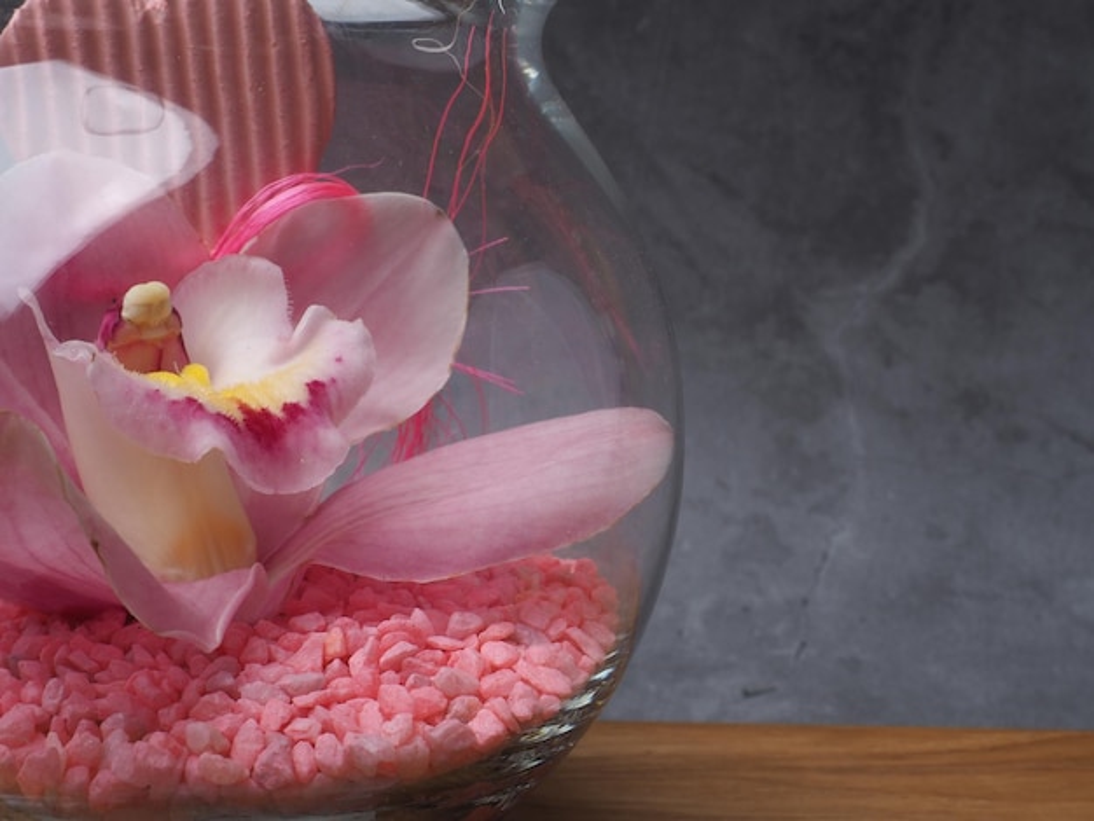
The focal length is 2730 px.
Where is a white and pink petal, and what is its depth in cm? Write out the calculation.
Location: (247, 383)
Endpoints: (90, 379), (369, 383)
Size in the image = sqrt((369 - 90)**2 + (383 - 379)**2) = 279 px
Physical size ~ 3.3 cm
Depth = focal length * physical size / size in the image = 2730 * 3.3 / 279 = 32.3 cm
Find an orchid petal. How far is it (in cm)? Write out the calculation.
Location: (488, 496)
Endpoints: (271, 563), (670, 448)
Size in the image = sqrt((670 - 271)**2 + (563 - 448)**2) = 415 px
Physical size ~ 5.2 cm
Depth = focal length * physical size / size in the image = 2730 * 5.2 / 415 = 34.2 cm
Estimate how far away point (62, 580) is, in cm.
32.6
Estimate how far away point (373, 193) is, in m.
0.341
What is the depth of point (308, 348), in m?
0.325
